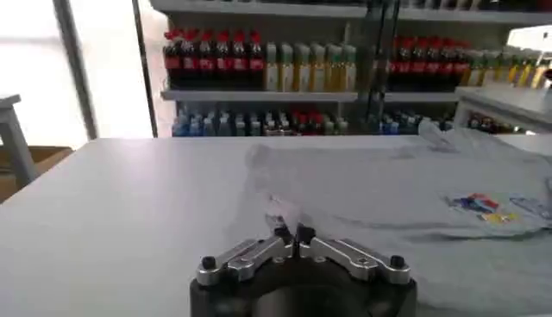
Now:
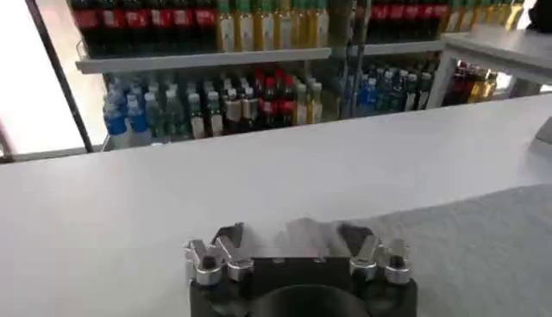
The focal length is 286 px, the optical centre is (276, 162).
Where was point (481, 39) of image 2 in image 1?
[492, 94]
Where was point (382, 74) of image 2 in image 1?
[405, 119]
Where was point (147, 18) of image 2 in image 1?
[214, 64]
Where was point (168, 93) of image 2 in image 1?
[221, 119]
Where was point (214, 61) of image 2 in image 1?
[261, 98]
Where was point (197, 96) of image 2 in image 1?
[243, 123]
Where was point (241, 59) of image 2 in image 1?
[281, 97]
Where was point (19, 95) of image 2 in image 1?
[115, 114]
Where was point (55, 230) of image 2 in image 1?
[151, 164]
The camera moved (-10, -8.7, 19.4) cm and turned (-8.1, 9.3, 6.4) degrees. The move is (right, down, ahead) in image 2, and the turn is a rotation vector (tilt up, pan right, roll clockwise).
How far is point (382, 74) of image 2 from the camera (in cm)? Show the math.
Match in image 1: (405, 119)
Lens distortion: small
Corrected for the turn = (405, 119) rotated by (8.1, -9.3, -6.4) degrees = (348, 69)
Parallax in x = 348 - 382 = -34 px
Pixels from centre = 348 - 276 = 72 px
Depth = (focal length × move right - pixels from centre × move ahead) / parallax = (286 × (-10) - 72 × 19.4) / (-34) = (-2860 - 1396.8) / (-34) = -4256.8 / (-34) = 125.2 cm
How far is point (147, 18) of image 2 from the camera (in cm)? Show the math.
Match in image 1: (214, 64)
Lens distortion: small
Corrected for the turn = (214, 64) rotated by (8.1, -9.3, -6.4) degrees = (143, 21)
Parallax in x = 143 - 147 = -4 px, too small to triangulate
Estimated depth ≈ 89.9 cm
